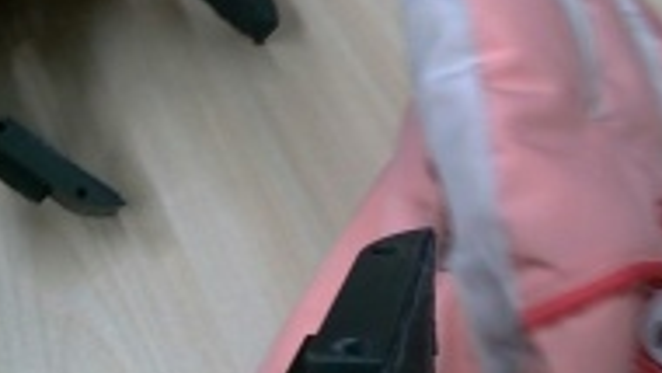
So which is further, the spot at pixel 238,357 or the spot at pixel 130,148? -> spot at pixel 130,148
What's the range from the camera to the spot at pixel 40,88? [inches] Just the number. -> 11.8
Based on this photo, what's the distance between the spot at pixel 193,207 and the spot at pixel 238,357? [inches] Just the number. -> 2.2
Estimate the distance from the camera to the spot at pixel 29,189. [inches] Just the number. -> 9.5
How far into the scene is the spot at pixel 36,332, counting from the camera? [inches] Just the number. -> 9.6
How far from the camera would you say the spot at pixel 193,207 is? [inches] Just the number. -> 10.1
